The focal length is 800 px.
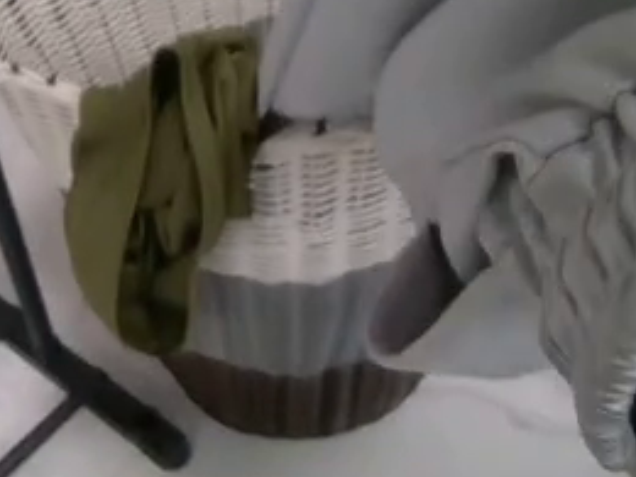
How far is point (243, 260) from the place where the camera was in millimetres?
570

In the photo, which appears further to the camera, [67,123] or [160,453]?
[160,453]

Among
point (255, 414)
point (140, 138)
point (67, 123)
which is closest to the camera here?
point (140, 138)

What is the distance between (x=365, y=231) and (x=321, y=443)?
1.144ft

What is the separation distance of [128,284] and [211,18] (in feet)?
1.19

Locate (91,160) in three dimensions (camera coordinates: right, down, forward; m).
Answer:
(-0.140, -0.048, 0.478)

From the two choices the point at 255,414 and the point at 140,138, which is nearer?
the point at 140,138

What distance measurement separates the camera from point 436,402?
0.90 meters

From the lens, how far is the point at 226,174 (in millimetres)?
466

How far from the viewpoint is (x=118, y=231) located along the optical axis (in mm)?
480

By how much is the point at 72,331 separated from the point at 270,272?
42.0 cm

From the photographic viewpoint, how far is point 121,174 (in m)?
0.47

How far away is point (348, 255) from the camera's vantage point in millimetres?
604

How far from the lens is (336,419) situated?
0.83m

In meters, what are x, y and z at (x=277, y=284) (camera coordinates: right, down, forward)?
(-0.032, 0.036, 0.606)

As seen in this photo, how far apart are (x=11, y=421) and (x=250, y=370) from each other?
30.5 centimetres

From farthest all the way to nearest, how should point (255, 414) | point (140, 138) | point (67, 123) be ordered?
point (255, 414), point (67, 123), point (140, 138)

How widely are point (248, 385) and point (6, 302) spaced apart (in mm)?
336

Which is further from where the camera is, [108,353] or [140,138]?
[108,353]

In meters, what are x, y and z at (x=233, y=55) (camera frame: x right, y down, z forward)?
(-0.051, -0.108, 0.470)

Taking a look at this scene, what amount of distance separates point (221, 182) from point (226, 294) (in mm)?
176

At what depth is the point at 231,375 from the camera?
0.74 m

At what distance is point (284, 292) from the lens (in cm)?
61.8
